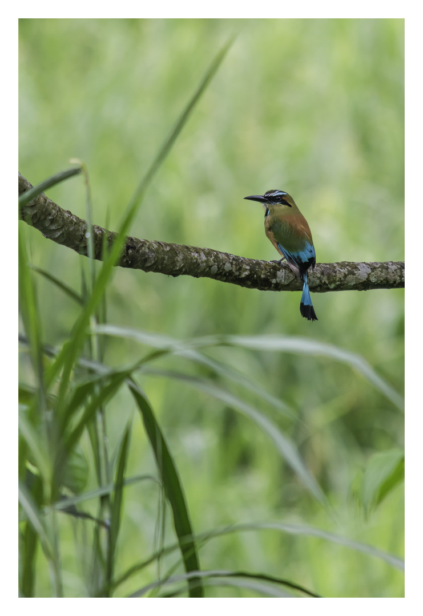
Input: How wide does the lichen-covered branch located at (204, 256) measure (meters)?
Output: 0.05 m
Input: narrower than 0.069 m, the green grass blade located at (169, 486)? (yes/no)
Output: Yes
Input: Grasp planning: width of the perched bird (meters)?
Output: 0.10 m
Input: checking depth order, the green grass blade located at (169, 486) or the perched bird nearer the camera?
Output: The green grass blade
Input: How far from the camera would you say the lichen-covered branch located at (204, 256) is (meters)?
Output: 1.76 m
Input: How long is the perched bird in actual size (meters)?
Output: 0.35 m
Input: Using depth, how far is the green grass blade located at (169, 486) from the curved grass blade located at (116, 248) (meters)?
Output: 0.48 m
